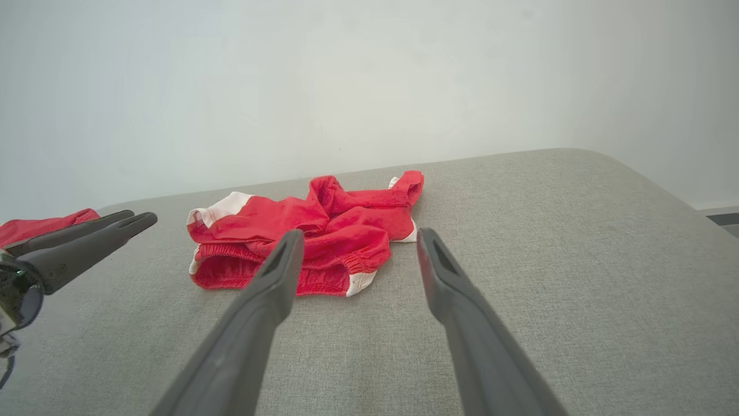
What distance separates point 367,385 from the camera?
8.27 inches

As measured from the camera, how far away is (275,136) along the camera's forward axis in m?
0.648

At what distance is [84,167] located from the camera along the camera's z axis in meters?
0.722

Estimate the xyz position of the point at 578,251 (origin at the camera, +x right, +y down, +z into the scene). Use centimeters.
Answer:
(20.8, 2.1, 27.5)

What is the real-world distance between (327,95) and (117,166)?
0.600 meters

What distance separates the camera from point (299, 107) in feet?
1.997

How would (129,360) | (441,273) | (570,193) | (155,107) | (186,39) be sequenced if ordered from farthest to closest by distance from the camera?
(155,107)
(186,39)
(570,193)
(129,360)
(441,273)

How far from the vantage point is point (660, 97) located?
0.533 meters

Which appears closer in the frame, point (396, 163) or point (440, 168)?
point (440, 168)

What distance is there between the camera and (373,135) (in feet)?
2.070

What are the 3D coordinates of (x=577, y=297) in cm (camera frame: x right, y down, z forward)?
(17.8, 5.8, 23.6)

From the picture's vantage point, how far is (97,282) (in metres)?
0.345

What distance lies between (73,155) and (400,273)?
94.8cm

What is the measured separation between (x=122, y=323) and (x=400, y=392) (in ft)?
0.980

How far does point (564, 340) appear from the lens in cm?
21.1

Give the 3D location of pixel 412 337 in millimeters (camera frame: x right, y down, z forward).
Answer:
(35, 89, 232)

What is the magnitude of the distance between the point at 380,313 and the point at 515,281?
0.127 meters

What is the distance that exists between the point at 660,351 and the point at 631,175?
1.007 feet

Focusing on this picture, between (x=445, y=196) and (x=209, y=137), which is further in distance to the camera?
(x=209, y=137)

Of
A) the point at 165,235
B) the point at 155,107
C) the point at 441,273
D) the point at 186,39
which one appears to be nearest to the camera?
the point at 441,273

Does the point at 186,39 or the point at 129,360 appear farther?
the point at 186,39

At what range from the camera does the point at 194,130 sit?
0.652 meters

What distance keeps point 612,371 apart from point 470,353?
0.674 feet
